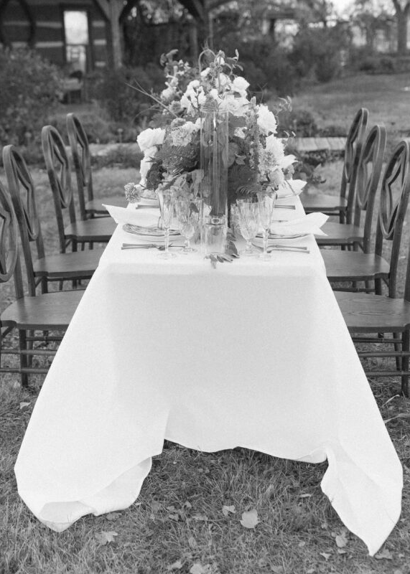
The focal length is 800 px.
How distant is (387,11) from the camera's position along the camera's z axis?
34202mm

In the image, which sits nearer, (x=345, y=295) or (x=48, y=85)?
(x=345, y=295)

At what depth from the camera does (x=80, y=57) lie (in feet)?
53.6

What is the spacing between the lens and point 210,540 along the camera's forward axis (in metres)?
2.82

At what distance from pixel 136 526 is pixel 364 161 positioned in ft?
9.04

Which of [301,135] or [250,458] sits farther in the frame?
[301,135]

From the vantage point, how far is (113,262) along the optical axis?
9.83ft

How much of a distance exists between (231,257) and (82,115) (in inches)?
415

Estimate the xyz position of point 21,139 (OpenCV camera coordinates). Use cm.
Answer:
(-245, -198, 1072)

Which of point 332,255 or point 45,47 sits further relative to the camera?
point 45,47

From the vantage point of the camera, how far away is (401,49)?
3080cm

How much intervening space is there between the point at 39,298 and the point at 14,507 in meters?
1.03

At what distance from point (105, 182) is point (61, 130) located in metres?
3.20

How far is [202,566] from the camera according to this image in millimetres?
2687

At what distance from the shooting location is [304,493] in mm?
3060

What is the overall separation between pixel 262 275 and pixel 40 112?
8629mm

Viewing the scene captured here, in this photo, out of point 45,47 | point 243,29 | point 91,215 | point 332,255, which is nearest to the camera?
point 332,255

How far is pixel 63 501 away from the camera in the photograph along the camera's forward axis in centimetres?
294

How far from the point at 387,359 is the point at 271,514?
5.21ft

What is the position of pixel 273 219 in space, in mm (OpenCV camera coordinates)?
(314, -313, 3687)

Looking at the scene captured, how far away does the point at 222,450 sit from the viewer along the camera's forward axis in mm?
3349

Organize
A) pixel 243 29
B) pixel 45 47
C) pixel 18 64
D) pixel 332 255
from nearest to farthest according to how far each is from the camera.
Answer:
pixel 332 255, pixel 18 64, pixel 45 47, pixel 243 29

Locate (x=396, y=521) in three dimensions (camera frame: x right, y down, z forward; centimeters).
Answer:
(66, 80, 278)
